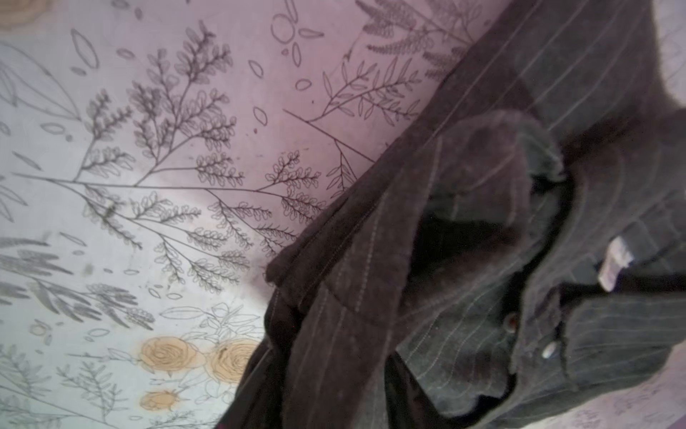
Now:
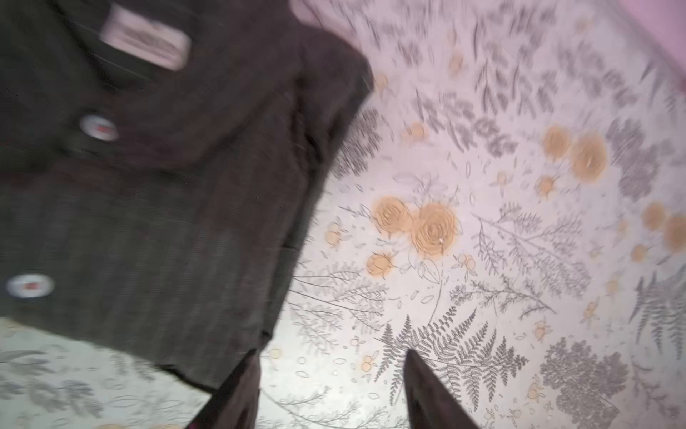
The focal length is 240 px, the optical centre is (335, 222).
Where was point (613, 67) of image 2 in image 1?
out of view
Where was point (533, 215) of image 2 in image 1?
out of view
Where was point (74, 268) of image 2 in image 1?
moved
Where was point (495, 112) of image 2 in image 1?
out of view
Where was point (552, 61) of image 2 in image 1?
out of view
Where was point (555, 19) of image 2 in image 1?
out of view
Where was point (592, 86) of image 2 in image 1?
out of view
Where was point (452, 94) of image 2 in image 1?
out of view
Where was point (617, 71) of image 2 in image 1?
out of view
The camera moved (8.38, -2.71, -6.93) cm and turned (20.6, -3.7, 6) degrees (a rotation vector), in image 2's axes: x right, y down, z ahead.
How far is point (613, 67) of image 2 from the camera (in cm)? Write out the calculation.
Match in image 1: out of view, so can't triangulate
Depth by eye ≈ 23.1 cm
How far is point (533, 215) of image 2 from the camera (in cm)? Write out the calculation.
Match in image 1: out of view, so can't triangulate
Depth by eye ≈ 22.7 cm
